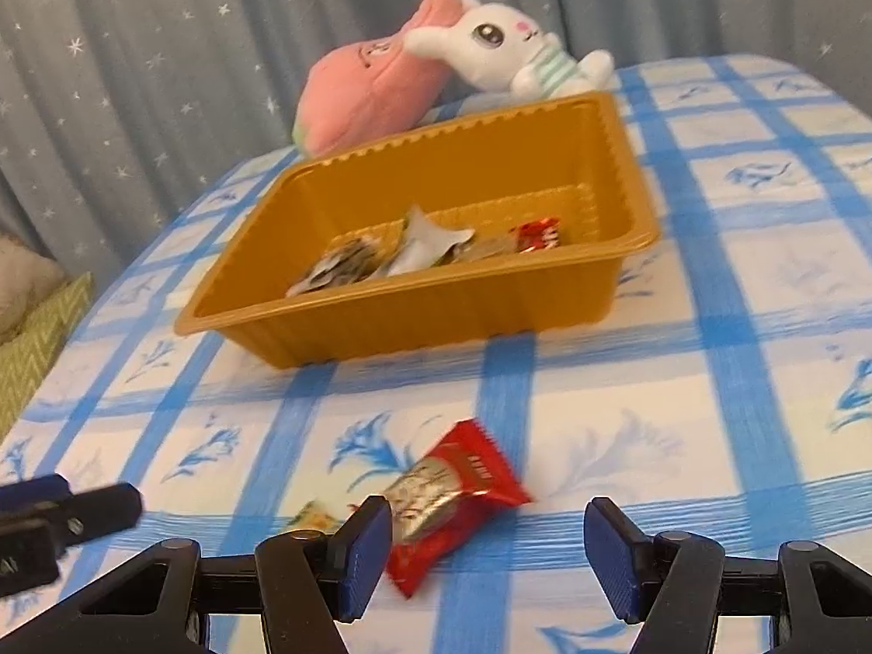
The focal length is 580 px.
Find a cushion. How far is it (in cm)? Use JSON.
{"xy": [16, 367], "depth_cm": 74.2}
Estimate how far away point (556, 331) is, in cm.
30.8
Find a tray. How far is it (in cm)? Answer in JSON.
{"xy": [495, 171], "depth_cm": 41.5}
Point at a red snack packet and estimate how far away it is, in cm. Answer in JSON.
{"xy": [460, 483], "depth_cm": 21.1}
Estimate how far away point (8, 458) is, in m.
0.363
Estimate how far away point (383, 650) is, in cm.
19.6
